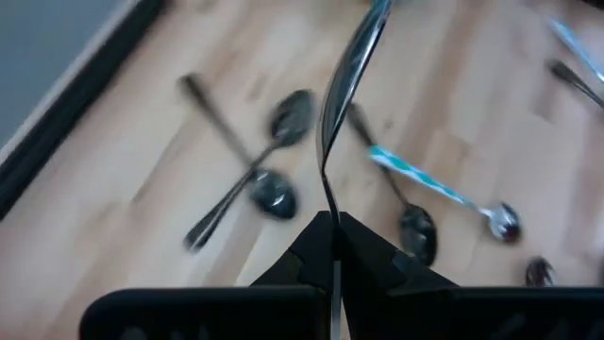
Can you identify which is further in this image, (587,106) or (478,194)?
(587,106)

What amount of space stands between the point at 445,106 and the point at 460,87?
0.04 m

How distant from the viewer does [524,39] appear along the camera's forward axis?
0.41 metres

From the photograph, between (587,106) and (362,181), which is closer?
(362,181)

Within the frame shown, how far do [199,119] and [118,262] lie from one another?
0.541 feet

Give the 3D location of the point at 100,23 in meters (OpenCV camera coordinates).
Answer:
(-0.235, -0.172, 0.347)

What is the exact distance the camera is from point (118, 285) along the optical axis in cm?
28.9

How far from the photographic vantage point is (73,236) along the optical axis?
11.62 inches

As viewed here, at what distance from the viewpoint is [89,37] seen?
339 mm

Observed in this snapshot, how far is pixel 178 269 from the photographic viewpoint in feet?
0.98

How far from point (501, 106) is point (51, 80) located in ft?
1.70

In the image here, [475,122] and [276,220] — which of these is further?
[475,122]

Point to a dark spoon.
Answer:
(342, 94)

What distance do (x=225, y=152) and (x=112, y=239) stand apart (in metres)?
0.14

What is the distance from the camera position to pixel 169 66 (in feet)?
1.14

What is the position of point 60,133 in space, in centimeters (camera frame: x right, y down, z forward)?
(-25.2, -4.1, 31.2)

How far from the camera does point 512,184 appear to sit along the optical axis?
1.176ft

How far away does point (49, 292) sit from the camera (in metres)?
0.28
